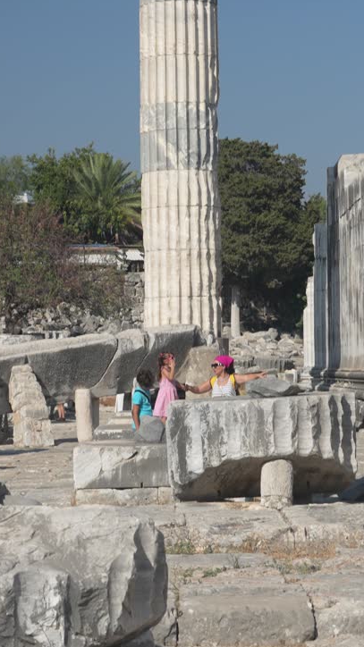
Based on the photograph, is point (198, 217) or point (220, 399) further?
point (198, 217)

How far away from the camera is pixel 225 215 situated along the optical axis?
6009 centimetres

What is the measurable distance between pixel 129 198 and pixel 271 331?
1670 centimetres

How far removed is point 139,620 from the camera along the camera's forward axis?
150 inches

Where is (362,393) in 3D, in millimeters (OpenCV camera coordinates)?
(2116, 822, 14478)

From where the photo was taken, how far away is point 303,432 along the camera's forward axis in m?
7.11

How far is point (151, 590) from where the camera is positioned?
12.7ft

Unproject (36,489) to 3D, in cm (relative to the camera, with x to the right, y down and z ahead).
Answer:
(-106, 121, 900)

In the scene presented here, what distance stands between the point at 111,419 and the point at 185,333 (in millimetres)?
4943

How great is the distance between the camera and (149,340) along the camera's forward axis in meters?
16.7

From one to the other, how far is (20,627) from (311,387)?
1634 cm

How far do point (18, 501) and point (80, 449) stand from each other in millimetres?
1783

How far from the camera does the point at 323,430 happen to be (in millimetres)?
7165

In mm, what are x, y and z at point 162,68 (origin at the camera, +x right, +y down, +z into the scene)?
(-297, -3851, 18660)

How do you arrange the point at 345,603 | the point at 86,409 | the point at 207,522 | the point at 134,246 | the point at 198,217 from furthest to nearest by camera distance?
the point at 134,246 > the point at 198,217 > the point at 86,409 > the point at 207,522 > the point at 345,603

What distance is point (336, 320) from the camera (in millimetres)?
17760

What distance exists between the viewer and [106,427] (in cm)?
1141

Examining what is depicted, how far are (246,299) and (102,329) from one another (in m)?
23.6

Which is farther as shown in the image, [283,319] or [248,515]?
[283,319]

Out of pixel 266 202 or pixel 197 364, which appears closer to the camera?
pixel 197 364

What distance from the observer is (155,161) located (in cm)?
1891

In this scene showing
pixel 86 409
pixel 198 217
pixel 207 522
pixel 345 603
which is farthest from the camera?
pixel 198 217

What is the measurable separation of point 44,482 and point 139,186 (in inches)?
2483
